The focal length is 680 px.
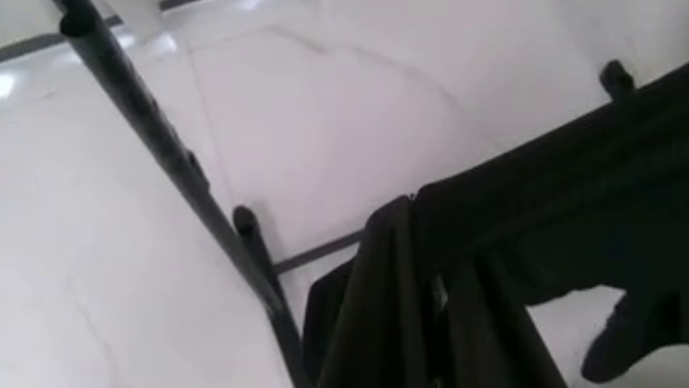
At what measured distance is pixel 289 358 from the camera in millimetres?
1038

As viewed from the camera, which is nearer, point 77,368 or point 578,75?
point 77,368

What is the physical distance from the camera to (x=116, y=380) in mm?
1081

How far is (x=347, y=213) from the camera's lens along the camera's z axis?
3.848 feet

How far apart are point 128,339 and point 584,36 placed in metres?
0.99

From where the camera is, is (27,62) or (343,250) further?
(27,62)

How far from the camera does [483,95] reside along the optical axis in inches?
49.13

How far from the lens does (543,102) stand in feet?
4.04

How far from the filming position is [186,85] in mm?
1312

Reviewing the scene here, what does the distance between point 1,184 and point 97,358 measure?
39.6 cm

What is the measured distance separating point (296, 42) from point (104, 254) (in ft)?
1.77

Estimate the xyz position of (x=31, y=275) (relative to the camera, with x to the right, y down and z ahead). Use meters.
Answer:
(-0.542, 0.143, 1.171)

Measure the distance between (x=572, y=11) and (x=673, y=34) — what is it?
0.628 ft

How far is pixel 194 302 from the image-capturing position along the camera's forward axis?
1.13 metres

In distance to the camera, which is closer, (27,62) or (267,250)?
(267,250)

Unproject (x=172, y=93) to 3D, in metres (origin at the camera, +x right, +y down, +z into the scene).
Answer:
(-0.326, -0.188, 1.302)

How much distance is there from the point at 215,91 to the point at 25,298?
501mm

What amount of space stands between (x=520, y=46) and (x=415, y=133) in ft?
0.89

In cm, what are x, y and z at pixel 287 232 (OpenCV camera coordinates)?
(-9.7, 6.8, 116.8)

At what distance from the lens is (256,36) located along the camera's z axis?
1345 mm

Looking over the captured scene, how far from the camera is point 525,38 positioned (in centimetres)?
129.3
